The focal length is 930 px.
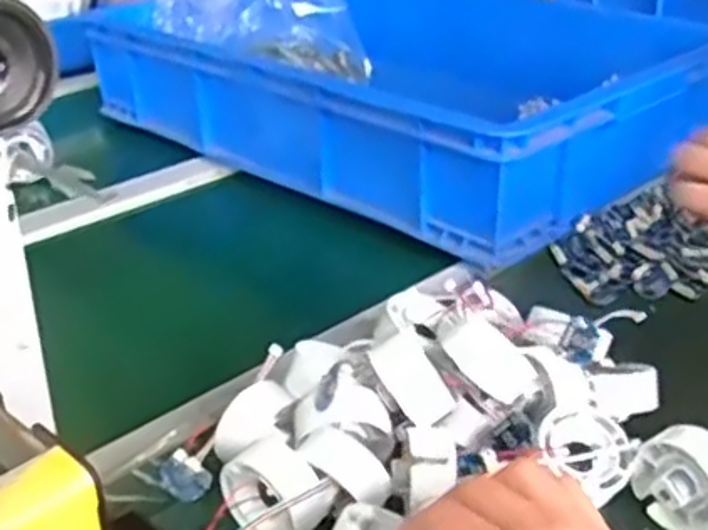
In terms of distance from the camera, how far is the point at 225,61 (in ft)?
2.991

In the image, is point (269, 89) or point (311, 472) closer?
point (311, 472)

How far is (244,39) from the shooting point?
1078 millimetres

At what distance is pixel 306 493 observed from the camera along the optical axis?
0.466 m

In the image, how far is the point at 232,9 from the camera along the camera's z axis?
3.502ft

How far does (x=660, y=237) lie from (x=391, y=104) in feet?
0.825

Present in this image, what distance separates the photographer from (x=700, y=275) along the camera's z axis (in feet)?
2.454

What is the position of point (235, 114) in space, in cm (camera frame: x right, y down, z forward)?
(-11.5, -14.6, 91.1)

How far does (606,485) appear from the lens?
0.505 m

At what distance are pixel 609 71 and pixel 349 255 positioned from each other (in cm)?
39.0

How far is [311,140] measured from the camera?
33.34 inches

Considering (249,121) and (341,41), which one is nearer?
(249,121)

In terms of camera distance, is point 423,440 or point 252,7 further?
point 252,7

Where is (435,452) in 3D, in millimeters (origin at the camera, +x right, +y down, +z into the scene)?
(43, 98, 485)

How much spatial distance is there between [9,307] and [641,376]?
1.197ft

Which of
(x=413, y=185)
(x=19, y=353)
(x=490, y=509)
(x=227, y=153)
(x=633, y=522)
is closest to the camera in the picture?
(x=490, y=509)

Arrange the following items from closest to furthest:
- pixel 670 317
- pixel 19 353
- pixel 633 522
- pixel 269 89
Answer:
pixel 19 353
pixel 633 522
pixel 670 317
pixel 269 89

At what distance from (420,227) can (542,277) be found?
11.2cm

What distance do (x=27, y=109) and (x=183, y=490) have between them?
239 millimetres

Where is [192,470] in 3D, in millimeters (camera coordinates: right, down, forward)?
(-91, 115, 520)

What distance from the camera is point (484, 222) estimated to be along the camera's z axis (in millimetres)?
737

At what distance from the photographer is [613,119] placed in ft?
2.558

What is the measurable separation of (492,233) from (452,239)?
4.1 cm
